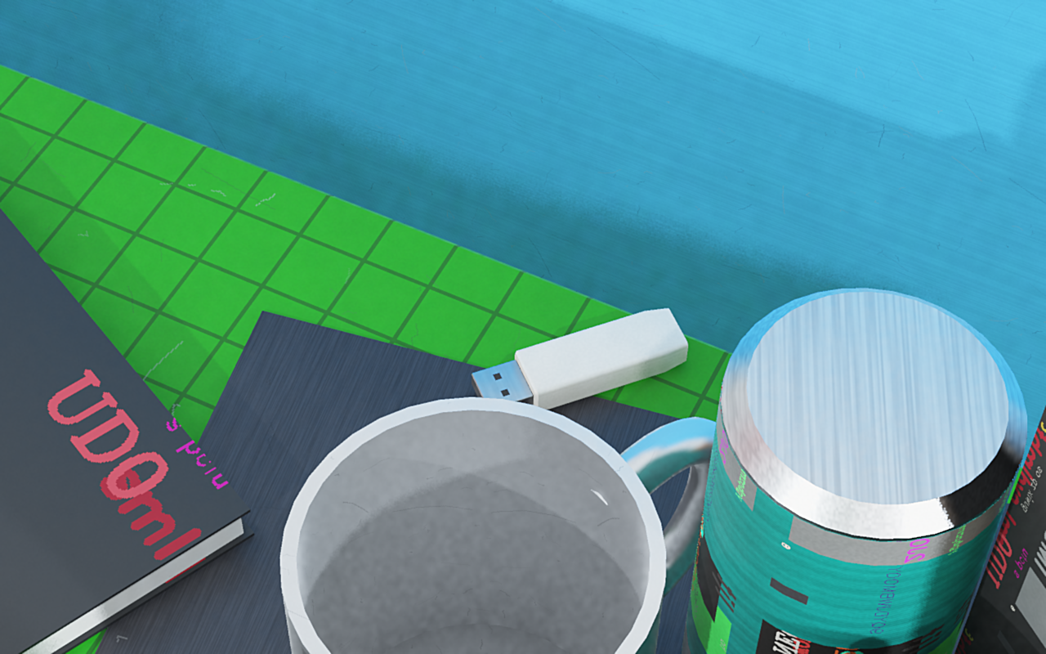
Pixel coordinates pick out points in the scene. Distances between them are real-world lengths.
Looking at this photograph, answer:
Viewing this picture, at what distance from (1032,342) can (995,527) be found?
0.404m

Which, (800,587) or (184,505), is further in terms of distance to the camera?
(184,505)

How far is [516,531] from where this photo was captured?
446 millimetres

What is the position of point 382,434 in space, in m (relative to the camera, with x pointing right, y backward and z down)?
(-0.027, -0.409, 0.021)

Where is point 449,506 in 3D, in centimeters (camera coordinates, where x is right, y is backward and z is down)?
(-1.5, -43.9, 3.8)

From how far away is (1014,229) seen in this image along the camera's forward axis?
720mm

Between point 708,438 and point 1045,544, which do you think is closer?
point 1045,544

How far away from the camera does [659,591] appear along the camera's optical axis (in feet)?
1.273

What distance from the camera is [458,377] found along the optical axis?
0.527 metres

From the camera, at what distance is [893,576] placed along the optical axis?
35.8 centimetres

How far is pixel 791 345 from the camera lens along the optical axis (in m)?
0.367

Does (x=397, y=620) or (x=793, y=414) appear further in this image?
(x=397, y=620)

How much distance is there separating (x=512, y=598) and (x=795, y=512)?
0.131 m

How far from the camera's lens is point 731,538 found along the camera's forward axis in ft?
1.228

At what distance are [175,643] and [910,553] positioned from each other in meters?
0.197

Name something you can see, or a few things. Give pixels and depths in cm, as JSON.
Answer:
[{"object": "USB stick", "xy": [587, 361], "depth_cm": 51.9}]

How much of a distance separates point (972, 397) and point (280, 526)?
0.647 feet

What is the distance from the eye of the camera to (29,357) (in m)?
0.515
